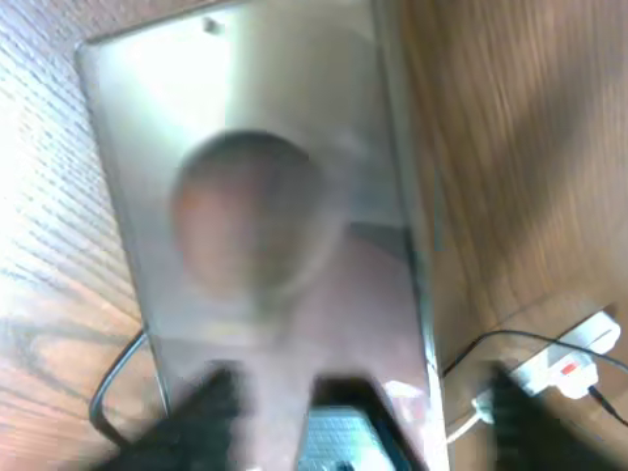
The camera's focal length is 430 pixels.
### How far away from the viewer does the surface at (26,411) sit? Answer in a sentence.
The camera is 11.5in from the surface at (26,411).

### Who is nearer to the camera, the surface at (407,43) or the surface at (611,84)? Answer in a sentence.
The closer one is the surface at (407,43).

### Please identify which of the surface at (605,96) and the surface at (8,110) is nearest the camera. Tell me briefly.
Looks like the surface at (8,110).

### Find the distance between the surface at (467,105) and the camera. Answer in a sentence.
I'd say 9.8in.

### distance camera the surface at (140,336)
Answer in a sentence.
That's 11.1in.

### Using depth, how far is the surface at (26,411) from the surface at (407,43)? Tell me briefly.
Close to 12.8in.

